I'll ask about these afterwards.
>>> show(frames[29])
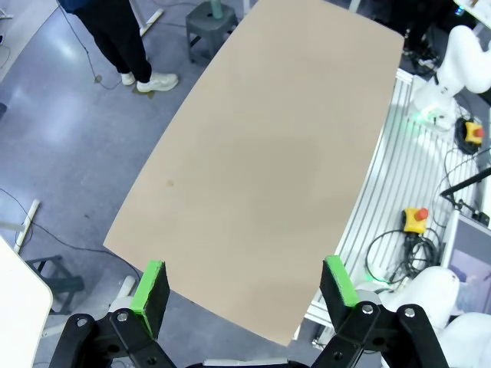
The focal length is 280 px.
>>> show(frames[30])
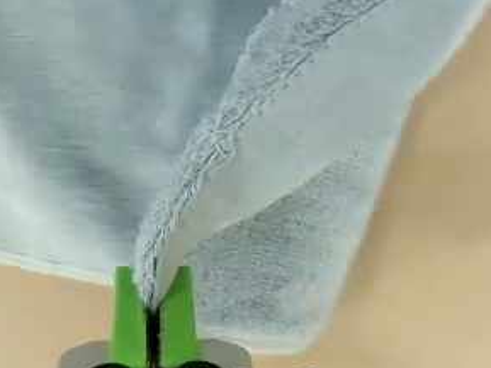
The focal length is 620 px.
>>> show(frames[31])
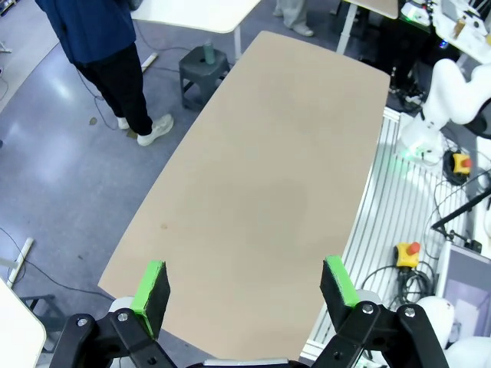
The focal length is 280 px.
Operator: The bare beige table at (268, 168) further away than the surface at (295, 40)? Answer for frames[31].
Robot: no
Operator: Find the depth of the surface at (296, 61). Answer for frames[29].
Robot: 0.86 meters
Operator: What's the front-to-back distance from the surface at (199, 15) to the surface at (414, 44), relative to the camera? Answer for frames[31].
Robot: 0.38 meters
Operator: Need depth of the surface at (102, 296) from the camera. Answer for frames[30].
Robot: 0.23 meters
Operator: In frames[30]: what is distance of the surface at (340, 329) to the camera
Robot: 0.23 meters
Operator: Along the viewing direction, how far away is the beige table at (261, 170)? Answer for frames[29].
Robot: 0.78 meters
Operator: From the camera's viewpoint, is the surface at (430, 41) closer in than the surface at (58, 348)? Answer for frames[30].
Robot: yes
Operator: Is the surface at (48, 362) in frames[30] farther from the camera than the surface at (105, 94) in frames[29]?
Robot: no
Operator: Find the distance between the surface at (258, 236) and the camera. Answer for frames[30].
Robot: 0.20 meters
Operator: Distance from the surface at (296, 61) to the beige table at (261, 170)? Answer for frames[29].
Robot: 0.40 meters
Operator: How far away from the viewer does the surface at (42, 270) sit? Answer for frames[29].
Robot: 1.57 meters
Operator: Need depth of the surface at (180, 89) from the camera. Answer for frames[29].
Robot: 1.86 meters
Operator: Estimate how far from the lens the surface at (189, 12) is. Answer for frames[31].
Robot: 1.20 meters
